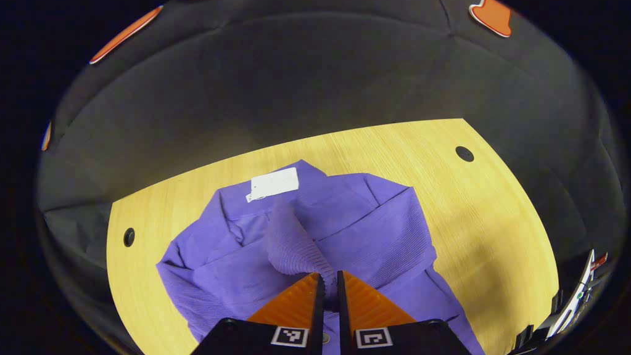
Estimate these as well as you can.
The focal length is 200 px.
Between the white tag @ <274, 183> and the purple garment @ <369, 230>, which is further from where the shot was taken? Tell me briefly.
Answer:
The white tag.
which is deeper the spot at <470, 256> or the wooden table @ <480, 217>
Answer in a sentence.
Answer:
The more distant is the wooden table @ <480, 217>.
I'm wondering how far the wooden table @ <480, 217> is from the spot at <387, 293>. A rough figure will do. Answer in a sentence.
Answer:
They're about 24 cm apart.
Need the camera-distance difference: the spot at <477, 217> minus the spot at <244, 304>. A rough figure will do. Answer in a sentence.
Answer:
My estimate is 5 cm.
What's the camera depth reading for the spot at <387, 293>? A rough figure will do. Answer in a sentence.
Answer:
Its depth is about 21 cm.
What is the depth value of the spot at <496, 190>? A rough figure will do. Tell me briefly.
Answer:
Looks like 29 cm.
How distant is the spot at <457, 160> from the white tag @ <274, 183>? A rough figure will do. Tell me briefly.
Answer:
Roughly 39 cm.
